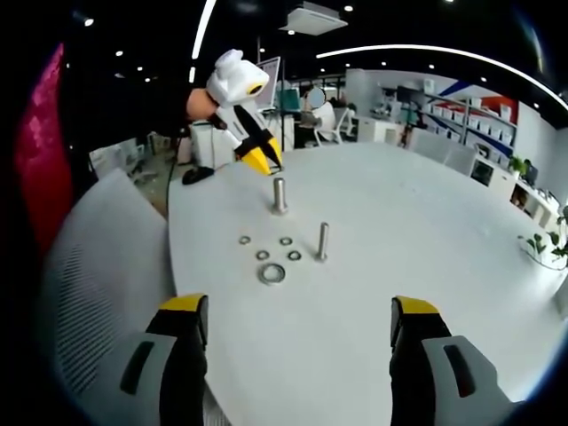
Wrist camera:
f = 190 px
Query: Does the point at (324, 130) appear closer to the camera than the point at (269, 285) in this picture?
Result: no
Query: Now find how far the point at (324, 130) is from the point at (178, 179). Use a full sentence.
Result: The distance separating the point at (178, 179) and the point at (324, 130) is roughly 203.6 cm.
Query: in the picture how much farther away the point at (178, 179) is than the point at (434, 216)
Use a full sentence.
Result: Subtracting the depth of the point at (434, 216) from that of the point at (178, 179) gives 18.6 cm.
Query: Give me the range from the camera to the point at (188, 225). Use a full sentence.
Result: Measured from the camera, the point at (188, 225) is 32.4 cm away.
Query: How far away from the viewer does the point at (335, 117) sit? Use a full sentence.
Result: Looking through the camera, the point at (335, 117) is about 222.1 cm away.
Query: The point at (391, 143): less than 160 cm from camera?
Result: no
